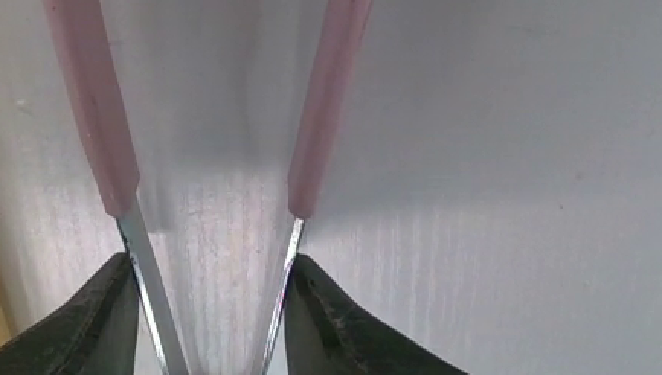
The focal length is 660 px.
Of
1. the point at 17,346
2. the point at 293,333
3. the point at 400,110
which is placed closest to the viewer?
the point at 17,346

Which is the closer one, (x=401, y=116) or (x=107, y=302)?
(x=107, y=302)

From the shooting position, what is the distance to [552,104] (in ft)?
0.483

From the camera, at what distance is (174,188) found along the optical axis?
0.148m

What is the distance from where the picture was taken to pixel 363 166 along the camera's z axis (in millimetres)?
150

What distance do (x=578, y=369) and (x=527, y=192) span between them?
57mm

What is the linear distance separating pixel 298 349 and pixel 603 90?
0.084 meters

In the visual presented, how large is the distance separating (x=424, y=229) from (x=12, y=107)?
0.098 metres

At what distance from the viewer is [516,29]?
0.139m

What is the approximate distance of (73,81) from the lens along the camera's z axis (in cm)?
13.2

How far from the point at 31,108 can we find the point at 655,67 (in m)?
0.131

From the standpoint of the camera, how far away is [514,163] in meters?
0.153

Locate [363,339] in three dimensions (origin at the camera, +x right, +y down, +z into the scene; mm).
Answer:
(4, 21, 95)

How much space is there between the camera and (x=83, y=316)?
95 mm

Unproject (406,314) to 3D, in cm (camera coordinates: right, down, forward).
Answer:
(1.8, 3.2, 17.1)

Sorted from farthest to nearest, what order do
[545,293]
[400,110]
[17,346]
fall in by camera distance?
[545,293] → [400,110] → [17,346]

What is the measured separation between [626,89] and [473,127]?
1.22 inches

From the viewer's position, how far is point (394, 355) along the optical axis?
0.294 ft

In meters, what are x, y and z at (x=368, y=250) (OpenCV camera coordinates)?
(0.008, 0.015, 0.161)

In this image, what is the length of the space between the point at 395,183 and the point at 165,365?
79 mm

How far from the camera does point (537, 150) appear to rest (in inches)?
5.98

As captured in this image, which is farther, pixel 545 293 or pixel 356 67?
pixel 545 293

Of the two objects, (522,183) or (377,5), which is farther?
(522,183)
